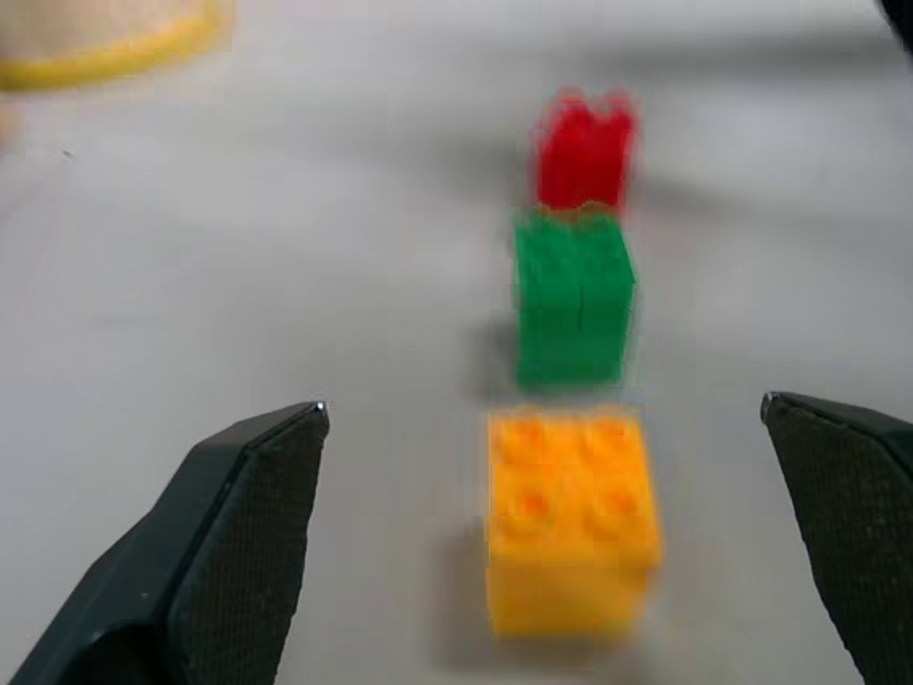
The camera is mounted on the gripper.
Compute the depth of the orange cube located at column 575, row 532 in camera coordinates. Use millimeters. 109
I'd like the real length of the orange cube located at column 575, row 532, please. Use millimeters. 45
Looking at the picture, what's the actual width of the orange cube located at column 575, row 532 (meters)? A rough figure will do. 0.03
